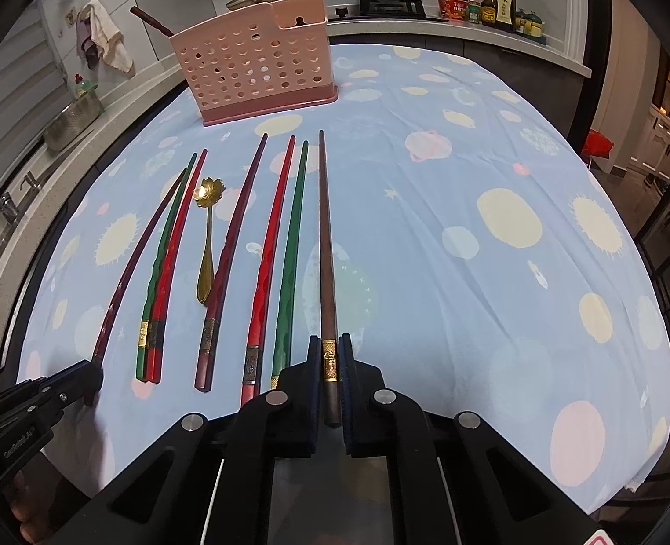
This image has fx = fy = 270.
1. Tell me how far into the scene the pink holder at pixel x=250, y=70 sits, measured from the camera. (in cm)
Around 24.3 cm.
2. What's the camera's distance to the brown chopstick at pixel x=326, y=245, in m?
Somewhere near 0.161 m.
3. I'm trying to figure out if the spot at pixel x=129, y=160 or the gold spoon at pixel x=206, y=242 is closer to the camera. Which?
The gold spoon at pixel x=206, y=242, I think.
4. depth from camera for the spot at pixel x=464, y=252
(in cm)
Approximately 14.7 cm.
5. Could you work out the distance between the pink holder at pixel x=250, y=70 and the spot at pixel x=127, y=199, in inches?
Close to 8.1 in.
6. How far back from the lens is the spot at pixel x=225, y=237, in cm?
Looks like 17.5 cm.
